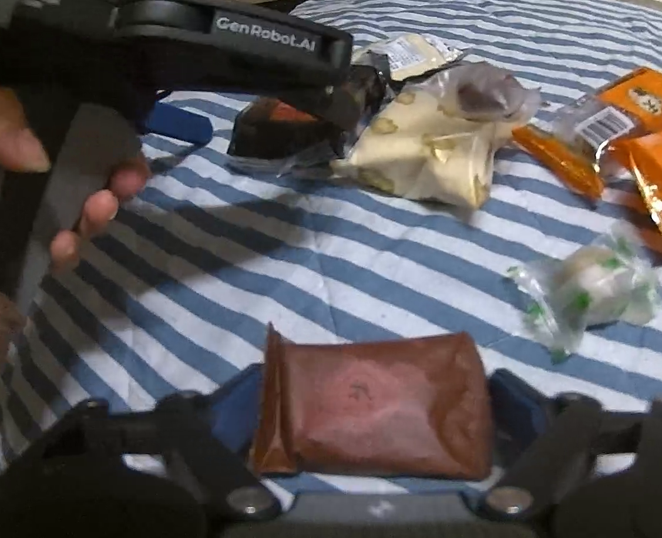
Operator: Of the spot at 73,333 and the spot at 637,219, which is a longer way from the camera?
Options: the spot at 637,219 | the spot at 73,333
Robot: the spot at 73,333
Operator: Of the spot at 424,276 and the spot at 261,373, which is a longer way from the camera?
Options: the spot at 261,373 | the spot at 424,276
Robot: the spot at 424,276
Operator: Of the spot at 266,155 and the spot at 571,177, which is a longer way from the camera?
Options: the spot at 266,155 | the spot at 571,177
Robot: the spot at 266,155
Operator: What's the depth to the spot at 642,268?
Options: 43 millimeters | 80 millimeters | 269 millimeters | 146 millimeters
Robot: 146 millimeters
Operator: Find the distance between the spot at 637,219 and the spot at 261,373.
Options: 179 millimeters | 266 millimeters
Robot: 179 millimeters
Operator: Estimate the real-world distance between the spot at 424,276 and the spot at 642,268.
Options: 58 millimeters | 36 millimeters | 94 millimeters
Robot: 94 millimeters
